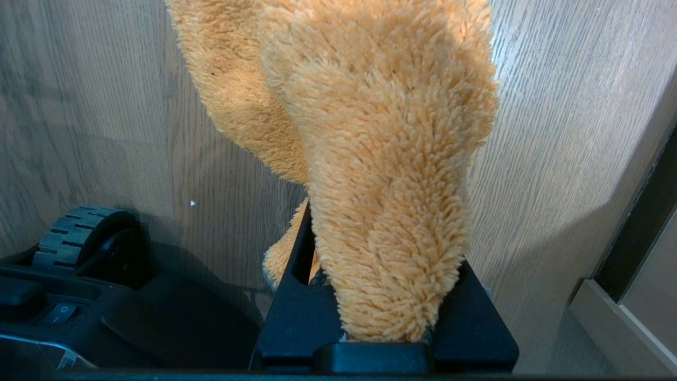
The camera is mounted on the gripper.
**So is the point at x=156, y=319 further from the camera than 50 centimetres, would you say?
a) No b) Yes**
a

**Which of these two is further from the camera: the point at x=511, y=49, the point at x=21, y=238?
a) the point at x=21, y=238 b) the point at x=511, y=49**
a

**Tell me the distance from the viewpoint to the point at x=25, y=262.
a) 129 centimetres b) 71 centimetres c) 39 centimetres d) 21 centimetres**
c

**How far does the point at x=539, y=81 lie from the point of view of this shot?
a) 8 centimetres b) 24 centimetres c) 14 centimetres d) 41 centimetres**
d

**What's the distance to the point at x=534, y=67 from the camera position?
a) 40 centimetres b) 92 centimetres c) 61 centimetres**
a

